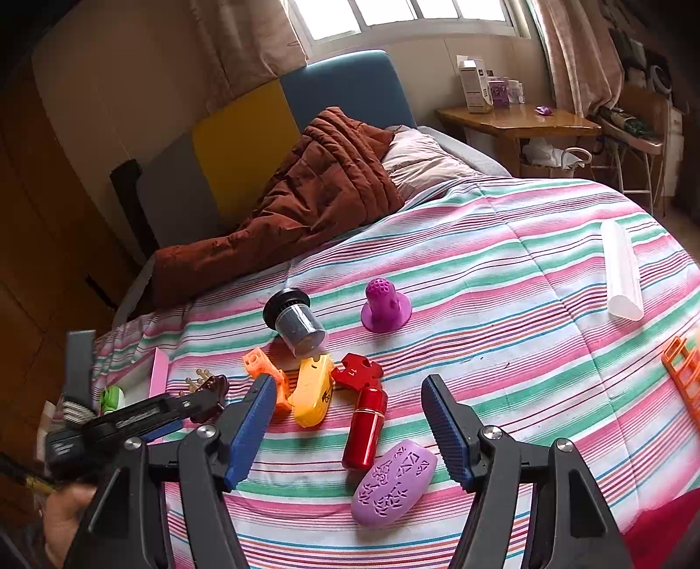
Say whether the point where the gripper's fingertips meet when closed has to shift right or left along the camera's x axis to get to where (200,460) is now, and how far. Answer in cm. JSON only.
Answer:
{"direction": "left", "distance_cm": 4.2}

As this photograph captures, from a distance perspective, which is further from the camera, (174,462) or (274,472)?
(274,472)

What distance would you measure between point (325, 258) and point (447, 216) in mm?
188

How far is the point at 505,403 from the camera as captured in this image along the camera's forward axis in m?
0.18

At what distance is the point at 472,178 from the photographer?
15.77 inches

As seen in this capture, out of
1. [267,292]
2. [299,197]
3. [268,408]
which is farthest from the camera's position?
[299,197]

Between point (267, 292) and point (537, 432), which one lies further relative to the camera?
point (267, 292)

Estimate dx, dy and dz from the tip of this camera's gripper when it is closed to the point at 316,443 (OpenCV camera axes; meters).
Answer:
(-0.029, 0.084, 0.084)

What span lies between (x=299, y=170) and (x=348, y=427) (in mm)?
440

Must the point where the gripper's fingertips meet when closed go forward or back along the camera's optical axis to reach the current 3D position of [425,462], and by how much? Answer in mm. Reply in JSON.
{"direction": "forward", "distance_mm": 27}

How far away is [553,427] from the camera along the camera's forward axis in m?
0.15

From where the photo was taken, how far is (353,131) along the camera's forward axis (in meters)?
0.46

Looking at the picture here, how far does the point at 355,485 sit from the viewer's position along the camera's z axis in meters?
0.18

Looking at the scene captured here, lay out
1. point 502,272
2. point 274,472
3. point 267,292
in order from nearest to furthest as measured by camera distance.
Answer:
point 274,472 < point 502,272 < point 267,292

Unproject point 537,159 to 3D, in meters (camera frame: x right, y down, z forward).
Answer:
(0.632, -0.489, 0.635)

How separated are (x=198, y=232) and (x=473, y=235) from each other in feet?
3.20

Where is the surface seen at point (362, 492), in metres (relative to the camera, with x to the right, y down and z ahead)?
(0.010, 0.129, 0.154)

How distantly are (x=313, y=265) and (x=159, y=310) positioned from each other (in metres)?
0.39

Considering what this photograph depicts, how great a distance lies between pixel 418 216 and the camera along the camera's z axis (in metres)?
0.38

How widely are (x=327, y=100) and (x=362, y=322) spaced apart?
778 millimetres

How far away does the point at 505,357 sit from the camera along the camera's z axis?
20.7cm

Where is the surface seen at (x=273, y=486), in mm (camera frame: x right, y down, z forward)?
(-66, 159, 192)

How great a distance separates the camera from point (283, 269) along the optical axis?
1.331 feet

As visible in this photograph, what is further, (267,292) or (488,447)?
(267,292)

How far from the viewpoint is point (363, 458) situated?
0.573 feet

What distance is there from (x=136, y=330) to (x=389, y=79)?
1022 mm

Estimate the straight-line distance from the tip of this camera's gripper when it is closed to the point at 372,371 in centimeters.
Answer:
10.7
